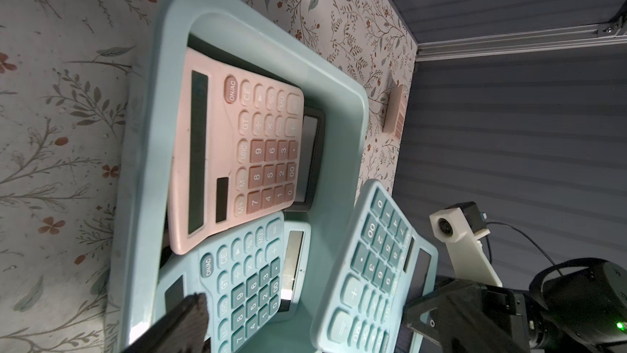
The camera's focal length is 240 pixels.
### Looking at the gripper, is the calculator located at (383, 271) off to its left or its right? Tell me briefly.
I'd say right.

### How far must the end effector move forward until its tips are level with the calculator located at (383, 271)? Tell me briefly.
The calculator located at (383, 271): 3.0 inches.

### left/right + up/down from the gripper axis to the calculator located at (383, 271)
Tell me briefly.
Shift 2.0 inches to the right and 2.7 inches down.

